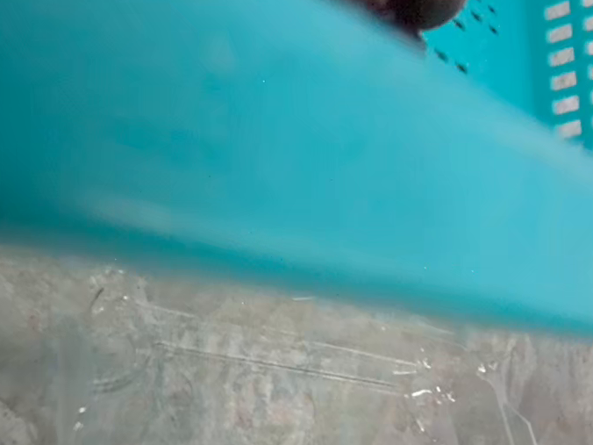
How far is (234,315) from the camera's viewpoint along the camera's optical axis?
161mm

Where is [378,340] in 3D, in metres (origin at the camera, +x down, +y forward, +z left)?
(0.038, 0.205, -0.025)

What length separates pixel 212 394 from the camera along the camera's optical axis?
5.90 inches

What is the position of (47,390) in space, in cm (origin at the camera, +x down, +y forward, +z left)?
(3.4, 11.7, 5.4)

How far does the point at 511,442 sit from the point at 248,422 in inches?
5.61

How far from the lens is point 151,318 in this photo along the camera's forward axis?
0.459ft

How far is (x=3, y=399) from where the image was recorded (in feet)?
0.358

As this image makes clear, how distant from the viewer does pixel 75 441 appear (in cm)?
11.9

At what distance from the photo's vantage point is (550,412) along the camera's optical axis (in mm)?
285

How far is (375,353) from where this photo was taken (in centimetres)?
20.3

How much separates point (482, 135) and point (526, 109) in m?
0.280

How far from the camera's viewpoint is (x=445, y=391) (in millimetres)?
229

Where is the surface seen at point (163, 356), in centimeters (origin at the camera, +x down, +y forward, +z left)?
(3.1, 14.1, 3.3)

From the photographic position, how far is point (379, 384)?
0.659 ft

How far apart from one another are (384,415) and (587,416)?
0.157m
